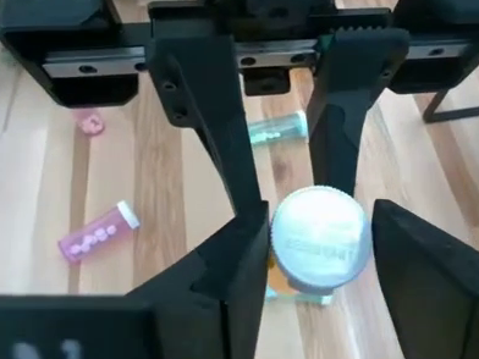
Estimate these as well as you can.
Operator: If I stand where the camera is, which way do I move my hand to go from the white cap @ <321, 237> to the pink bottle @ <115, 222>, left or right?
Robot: left
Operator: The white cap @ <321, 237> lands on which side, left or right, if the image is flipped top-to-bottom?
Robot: right
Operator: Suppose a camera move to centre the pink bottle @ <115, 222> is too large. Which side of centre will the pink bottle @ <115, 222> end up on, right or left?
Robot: right
